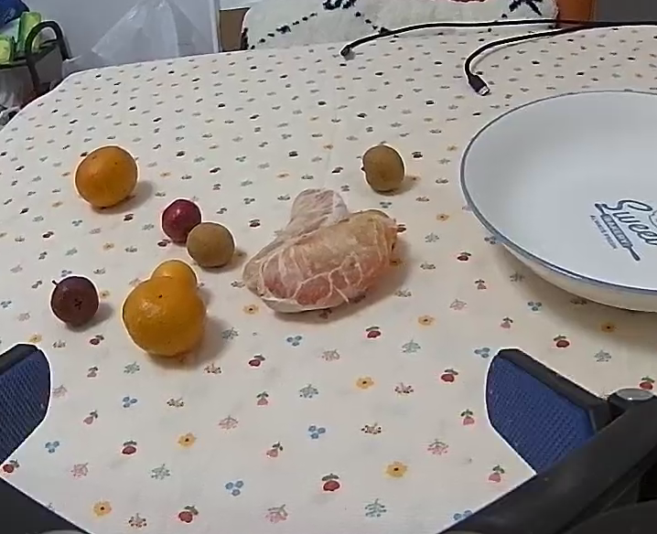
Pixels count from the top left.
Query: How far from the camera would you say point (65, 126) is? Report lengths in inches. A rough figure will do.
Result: 23
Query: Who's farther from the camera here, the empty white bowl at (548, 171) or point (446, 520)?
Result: empty white bowl at (548, 171)
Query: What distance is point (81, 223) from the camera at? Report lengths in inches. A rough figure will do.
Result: 17
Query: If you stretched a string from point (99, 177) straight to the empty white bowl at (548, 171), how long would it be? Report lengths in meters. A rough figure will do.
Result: 0.29
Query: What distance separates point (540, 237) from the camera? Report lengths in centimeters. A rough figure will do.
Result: 36
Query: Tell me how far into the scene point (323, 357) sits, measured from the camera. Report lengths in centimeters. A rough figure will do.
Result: 32
